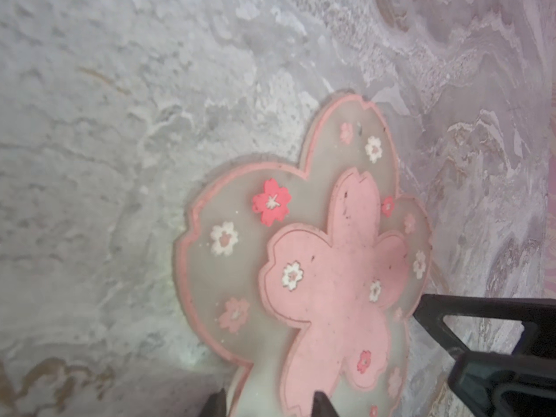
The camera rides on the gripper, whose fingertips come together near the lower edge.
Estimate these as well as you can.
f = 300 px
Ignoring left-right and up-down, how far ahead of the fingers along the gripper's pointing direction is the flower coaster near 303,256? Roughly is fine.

Approximately 4 cm.

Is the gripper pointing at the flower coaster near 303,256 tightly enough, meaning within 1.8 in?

Yes.

